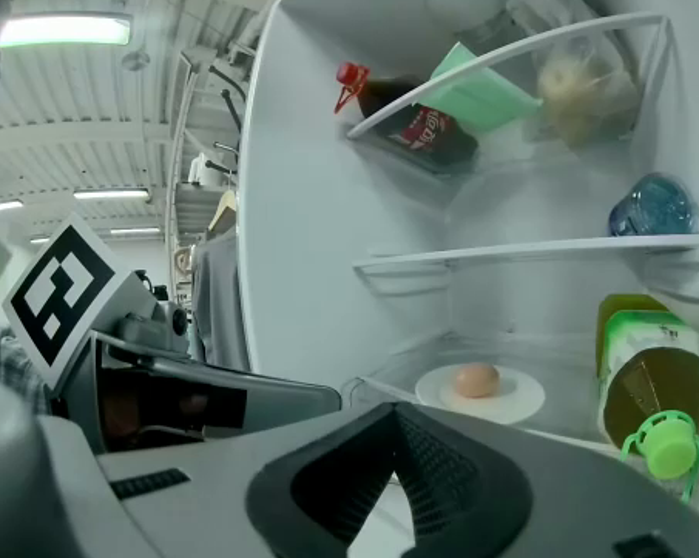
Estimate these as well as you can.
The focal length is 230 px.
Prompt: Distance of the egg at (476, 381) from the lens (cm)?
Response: around 22.4 cm

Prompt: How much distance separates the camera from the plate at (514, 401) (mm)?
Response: around 205 mm

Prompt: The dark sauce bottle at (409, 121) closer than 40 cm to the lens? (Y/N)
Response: Y

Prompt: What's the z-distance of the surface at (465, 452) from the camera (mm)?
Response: around 56 mm

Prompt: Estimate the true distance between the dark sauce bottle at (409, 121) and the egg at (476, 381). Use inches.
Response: around 14.2 in

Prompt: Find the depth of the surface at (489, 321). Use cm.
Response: around 42.7 cm

